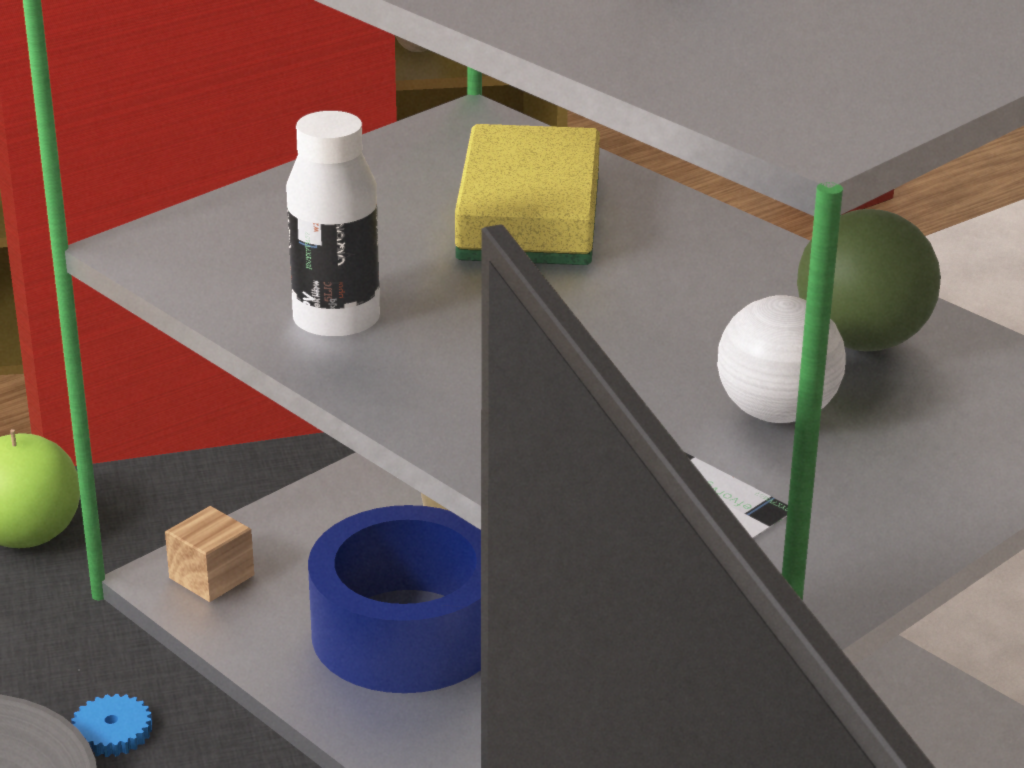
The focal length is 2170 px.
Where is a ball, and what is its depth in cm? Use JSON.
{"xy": [773, 358], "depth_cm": 94.0}
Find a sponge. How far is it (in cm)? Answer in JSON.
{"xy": [530, 191], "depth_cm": 110.8}
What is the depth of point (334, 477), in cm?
131.0
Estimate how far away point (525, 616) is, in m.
0.77
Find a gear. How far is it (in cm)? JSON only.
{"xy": [114, 724], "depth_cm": 112.2}
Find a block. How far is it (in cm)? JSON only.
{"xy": [210, 553], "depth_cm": 118.8}
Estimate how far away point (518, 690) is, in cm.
79.6
